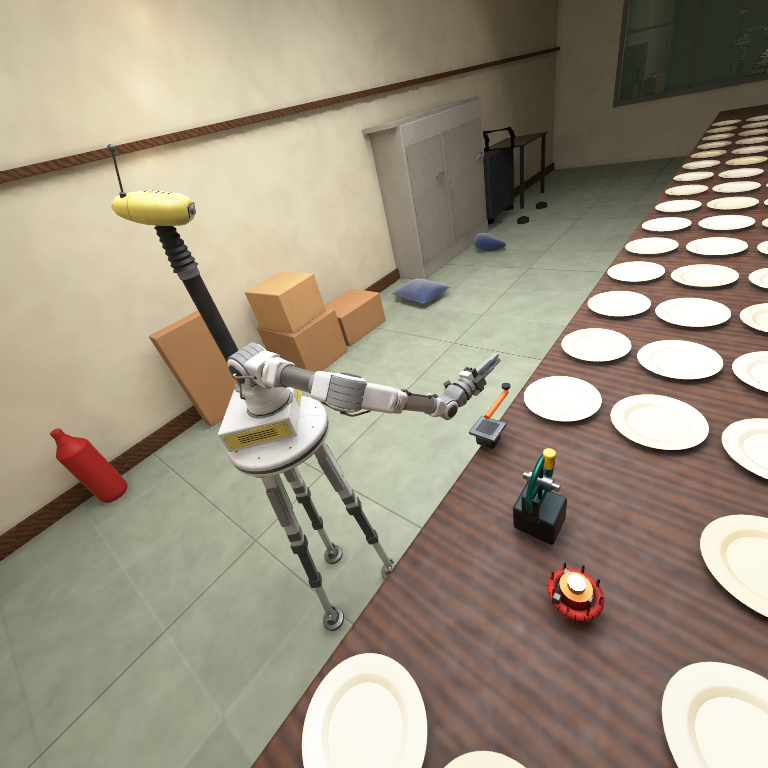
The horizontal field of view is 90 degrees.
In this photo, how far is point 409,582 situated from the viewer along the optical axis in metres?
1.009

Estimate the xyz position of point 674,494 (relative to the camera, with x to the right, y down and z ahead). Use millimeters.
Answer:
(792, 301, 1044)

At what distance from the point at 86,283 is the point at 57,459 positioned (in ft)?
3.757

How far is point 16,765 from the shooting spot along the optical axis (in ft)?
5.072

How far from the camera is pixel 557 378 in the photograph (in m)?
1.498

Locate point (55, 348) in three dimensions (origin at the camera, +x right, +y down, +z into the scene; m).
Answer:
(-2.107, -0.228, 2.456)

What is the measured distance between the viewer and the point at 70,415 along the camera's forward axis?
8.528ft

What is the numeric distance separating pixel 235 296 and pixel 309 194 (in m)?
1.233

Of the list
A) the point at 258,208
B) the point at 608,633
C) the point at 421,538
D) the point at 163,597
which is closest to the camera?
the point at 608,633

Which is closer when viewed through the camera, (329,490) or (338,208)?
(329,490)

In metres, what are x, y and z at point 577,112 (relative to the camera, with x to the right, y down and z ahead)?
(3.599, -5.050, 7.123)

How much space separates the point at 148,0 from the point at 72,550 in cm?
348.9

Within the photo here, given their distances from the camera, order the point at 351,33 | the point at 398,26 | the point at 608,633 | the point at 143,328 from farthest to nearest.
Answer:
1. the point at 398,26
2. the point at 351,33
3. the point at 143,328
4. the point at 608,633

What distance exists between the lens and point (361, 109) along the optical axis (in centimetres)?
385.9

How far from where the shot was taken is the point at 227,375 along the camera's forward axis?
314.3 centimetres

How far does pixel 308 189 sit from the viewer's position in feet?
11.831

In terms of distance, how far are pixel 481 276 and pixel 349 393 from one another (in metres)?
3.906

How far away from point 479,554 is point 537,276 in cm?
371.2

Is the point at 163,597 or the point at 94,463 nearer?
the point at 163,597

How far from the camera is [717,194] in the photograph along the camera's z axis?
2726 millimetres

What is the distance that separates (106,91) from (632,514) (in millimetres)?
3468

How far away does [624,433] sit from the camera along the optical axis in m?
1.219

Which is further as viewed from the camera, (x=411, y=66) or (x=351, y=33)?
(x=411, y=66)
